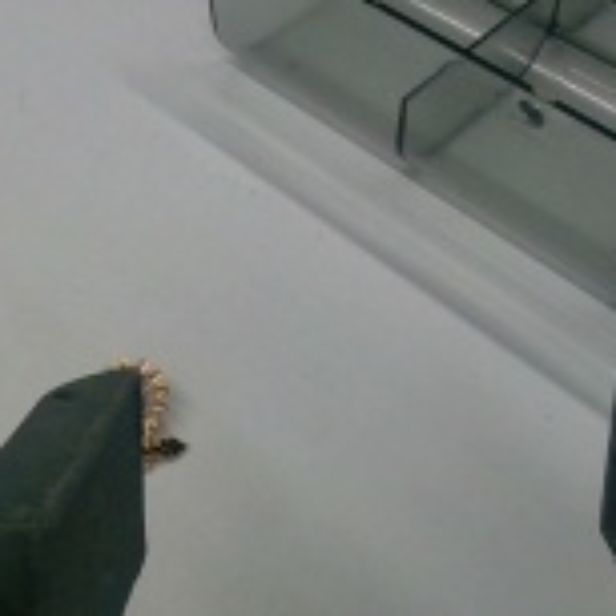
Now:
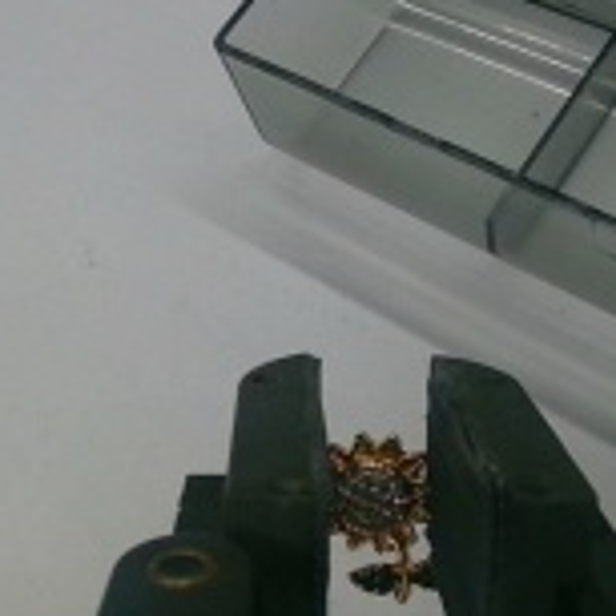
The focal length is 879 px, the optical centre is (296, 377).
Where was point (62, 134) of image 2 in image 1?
[20, 9]
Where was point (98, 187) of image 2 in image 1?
[45, 54]
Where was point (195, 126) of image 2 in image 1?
[149, 27]
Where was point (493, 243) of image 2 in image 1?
[401, 141]
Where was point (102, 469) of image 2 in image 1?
out of view
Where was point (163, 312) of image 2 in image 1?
[81, 159]
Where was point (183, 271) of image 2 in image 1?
[109, 132]
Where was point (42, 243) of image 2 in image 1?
out of view
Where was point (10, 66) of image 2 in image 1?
out of view
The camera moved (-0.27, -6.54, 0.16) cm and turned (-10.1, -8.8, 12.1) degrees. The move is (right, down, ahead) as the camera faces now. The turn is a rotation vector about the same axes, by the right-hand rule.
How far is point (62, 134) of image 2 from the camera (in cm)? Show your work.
In image 1: (20, 9)
Lens distortion: small
With the camera's turn undone = (20, 9) rotated by (10.1, 8.8, -12.1) degrees = (55, -109)
Disparity in y = -109 - 134 = -243 px
Pixels from centre = -109 - 377 = -486 px
Depth = (focal length * move down - pixels from centre * move ahead) / disparity = (879 * (-6.54) - (-486) * 0.16) / (-243) = (-5748.66 - (-77.76)) / (-243) = -5670.9 / (-243) = 23.3 cm
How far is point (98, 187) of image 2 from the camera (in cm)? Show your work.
In image 1: (45, 54)
Lens distortion: small
With the camera's turn undone = (45, 54) rotated by (10.1, 8.8, -12.1) degrees = (91, -68)
Disparity in y = -68 - 187 = -255 px
Pixels from centre = -68 - 377 = -445 px
Depth = (focal length * move down - pixels from centre * move ahead) / disparity = (879 * (-6.54) - (-445) * 0.16) / (-255) = (-5748.66 - (-71.2)) / (-255) = -5677.46 / (-255) = 22.3 cm
